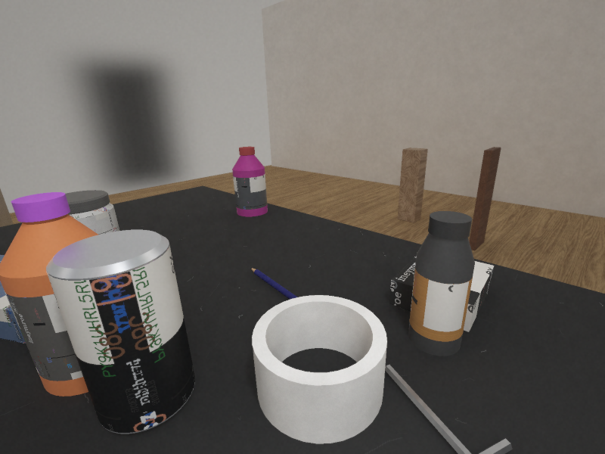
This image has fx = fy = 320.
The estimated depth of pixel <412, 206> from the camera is 2801 mm.
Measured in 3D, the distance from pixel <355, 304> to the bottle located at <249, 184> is 407 mm.
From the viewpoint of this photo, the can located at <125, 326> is 182 mm away.
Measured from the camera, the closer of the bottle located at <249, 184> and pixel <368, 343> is pixel <368, 343>.
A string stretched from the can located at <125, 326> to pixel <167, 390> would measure 59 mm.
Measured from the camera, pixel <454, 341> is 263 mm away.
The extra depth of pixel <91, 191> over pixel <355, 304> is 180 mm.
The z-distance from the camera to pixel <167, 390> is 210 mm.
